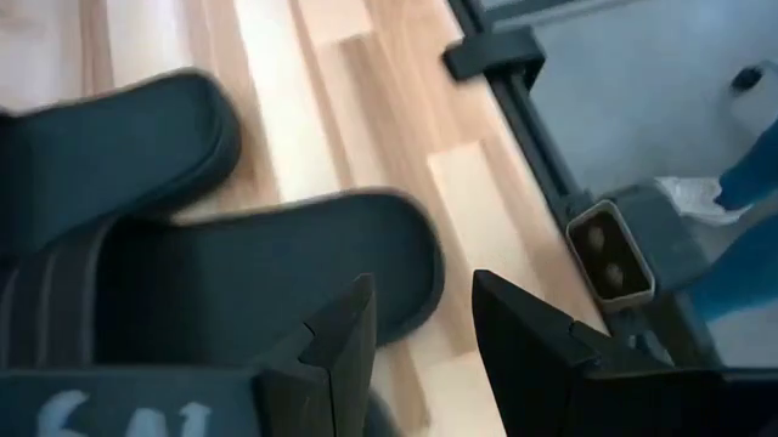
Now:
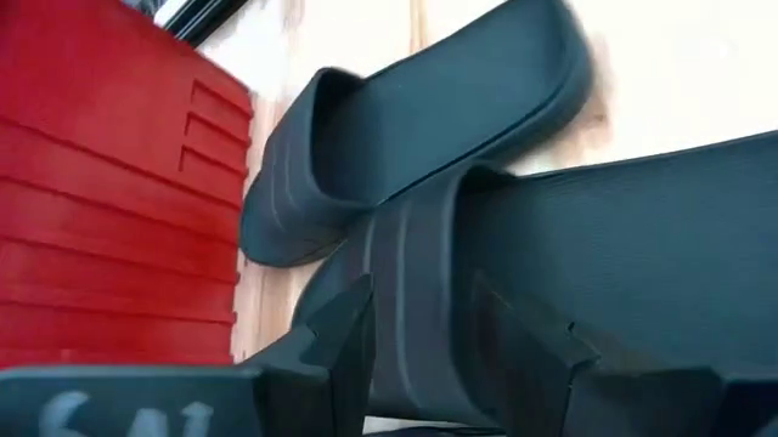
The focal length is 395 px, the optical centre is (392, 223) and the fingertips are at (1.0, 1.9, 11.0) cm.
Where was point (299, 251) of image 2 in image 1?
out of view
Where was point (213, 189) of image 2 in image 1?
out of view
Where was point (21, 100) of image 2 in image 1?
out of view
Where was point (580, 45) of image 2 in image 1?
[227, 121]
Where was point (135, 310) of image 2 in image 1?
out of view
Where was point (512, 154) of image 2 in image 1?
[181, 202]
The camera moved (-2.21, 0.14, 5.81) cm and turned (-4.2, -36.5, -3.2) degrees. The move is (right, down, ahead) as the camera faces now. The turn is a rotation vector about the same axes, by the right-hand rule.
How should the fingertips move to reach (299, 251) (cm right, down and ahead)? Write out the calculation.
In image 1: out of view, so can't triangulate
Depth ~ 24.6 cm
Right of the camera = (x - centre x) * depth / focal length = (299 - 392) * 24.6 / 395 = -5.8 cm
Down from the camera = (y - centre y) * depth / focal length = (251 - 223) * 24.6 / 395 = 1.7 cm
From the fingertips = (right, down, depth) - fingertips = (-5.8, 1.7, 24.6) - (1.0, 1.9, 11.0) = (-6.8, -0.2, 13.6) cm
Between the fingers? no
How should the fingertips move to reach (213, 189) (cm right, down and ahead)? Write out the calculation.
In image 1: out of view, so can't triangulate
Depth ~ 31.4 cm
Right of the camera = (x - centre x) * depth / focal length = (213 - 392) * 31.4 / 395 = -14.2 cm
Down from the camera = (y - centre y) * depth / focal length = (189 - 223) * 31.4 / 395 = -2.7 cm
From the fingertips = (right, down, depth) - fingertips = (-14.2, -2.7, 31.4) - (1.0, 1.9, 11.0) = (-15.2, -4.6, 20.4) cm
Between the fingers? no
